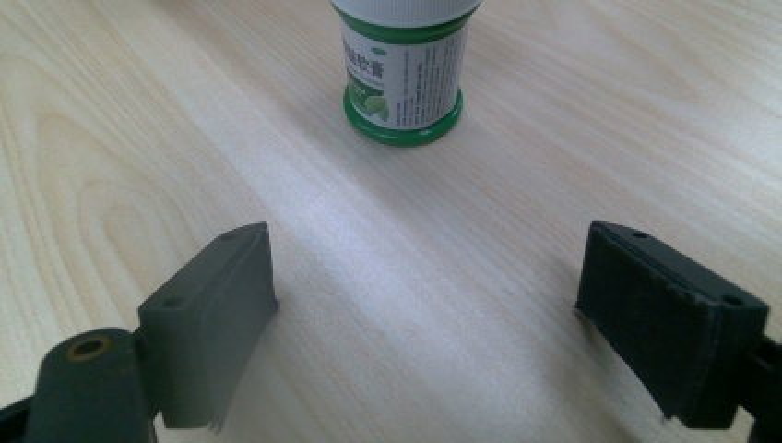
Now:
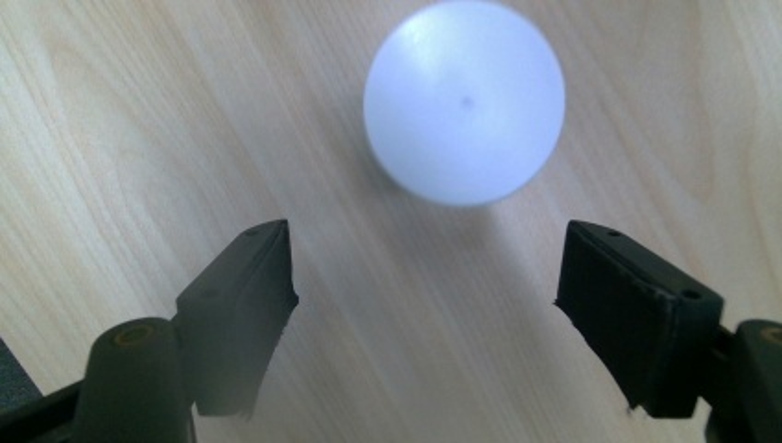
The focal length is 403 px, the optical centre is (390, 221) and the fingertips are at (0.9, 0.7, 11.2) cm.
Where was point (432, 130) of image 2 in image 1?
out of view
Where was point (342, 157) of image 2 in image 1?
[323, 141]
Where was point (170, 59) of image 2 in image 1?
[153, 105]
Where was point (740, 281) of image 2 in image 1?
out of view
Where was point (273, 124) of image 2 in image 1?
[251, 130]
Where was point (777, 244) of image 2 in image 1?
out of view
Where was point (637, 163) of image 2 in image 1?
[615, 91]
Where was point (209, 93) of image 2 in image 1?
[187, 120]
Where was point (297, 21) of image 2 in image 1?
[268, 60]
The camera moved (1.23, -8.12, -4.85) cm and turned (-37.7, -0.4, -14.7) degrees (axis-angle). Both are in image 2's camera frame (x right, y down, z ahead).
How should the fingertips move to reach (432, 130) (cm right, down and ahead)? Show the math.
In image 1: out of view, so can't triangulate
Estimated depth ≈ 8.1 cm
Right of the camera = (x - centre x) × depth / focal length = (432 - 390) × 8.1 / 403 = 0.8 cm
Down from the camera = (y - centre y) × depth / focal length = (130 - 221) × 8.1 / 403 = -1.8 cm
From the fingertips = (right, down, depth) - fingertips = (0.8, -1.8, 8.1) - (0.9, 0.7, 11.2) = (-0.1, -2.5, -3.1) cm
Between the fingers? no
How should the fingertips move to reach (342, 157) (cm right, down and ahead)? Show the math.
In image 1: (323, 141)
Lens distortion: small
Without the rotation = (323, 141) rotated by (37.7, 0.4, 14.7) degrees = (373, -264)
Parallax in y = -264 - 157 = -421 px
Pixels from centre = -264 - 221 = -485 px
Depth = (focal length × move down - pixels from centre × move ahead) / parallax = (403 × (-8.12) - (-485) × (-4.85)) / (-421) = (-3272.36 - 2352.25) / (-421) = -5624.61 / (-421) = 13.4 cm
Right of the camera = (x - centre x) × depth / focal length = (342 - 390) × 13.4 / 403 = -1.6 cm
Down from the camera = (y - centre y) × depth / focal length = (157 - 221) × 13.4 / 403 = -2.1 cm
From the fingertips = (right, down, depth) - fingertips = (-1.6, -2.1, 13.4) - (0.9, 0.7, 11.2) = (-2.5, -2.8, 2.2) cm
Between the fingers? no
